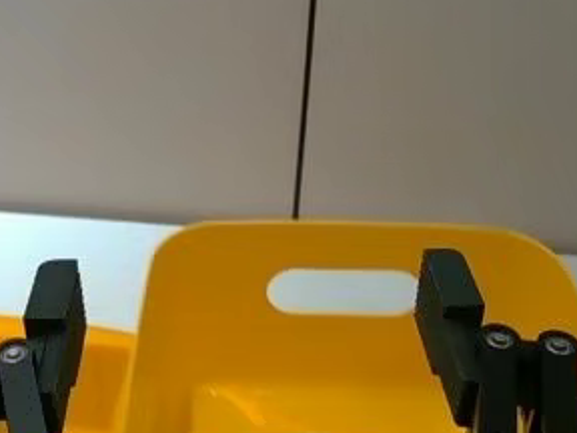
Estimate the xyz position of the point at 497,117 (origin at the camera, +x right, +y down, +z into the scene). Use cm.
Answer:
(11.7, -5.6, 45.1)

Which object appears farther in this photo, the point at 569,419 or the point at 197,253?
the point at 197,253

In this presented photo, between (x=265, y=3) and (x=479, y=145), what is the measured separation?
151 mm

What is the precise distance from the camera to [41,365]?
0.151 meters

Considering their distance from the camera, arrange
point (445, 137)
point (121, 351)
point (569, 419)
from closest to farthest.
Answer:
1. point (569, 419)
2. point (121, 351)
3. point (445, 137)

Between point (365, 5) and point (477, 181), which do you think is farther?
point (477, 181)

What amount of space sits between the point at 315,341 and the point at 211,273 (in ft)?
0.242

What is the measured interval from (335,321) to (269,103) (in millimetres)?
132

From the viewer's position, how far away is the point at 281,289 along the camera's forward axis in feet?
1.681

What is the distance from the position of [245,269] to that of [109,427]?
0.112m

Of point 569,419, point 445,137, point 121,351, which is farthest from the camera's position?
point 445,137

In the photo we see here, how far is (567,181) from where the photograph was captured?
482 mm

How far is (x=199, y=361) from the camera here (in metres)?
0.420

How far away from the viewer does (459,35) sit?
0.416 m

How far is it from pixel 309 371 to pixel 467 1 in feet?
0.692

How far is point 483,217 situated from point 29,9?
0.992 feet

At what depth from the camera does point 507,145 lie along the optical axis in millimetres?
464

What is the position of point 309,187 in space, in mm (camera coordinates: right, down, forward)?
(13, -19, 501)

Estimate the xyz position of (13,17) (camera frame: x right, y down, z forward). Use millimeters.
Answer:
(-155, -113, 429)

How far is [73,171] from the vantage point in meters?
0.509

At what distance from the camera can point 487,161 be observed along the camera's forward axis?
1.553 ft

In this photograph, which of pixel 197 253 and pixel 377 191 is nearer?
pixel 197 253

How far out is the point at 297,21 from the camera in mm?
418
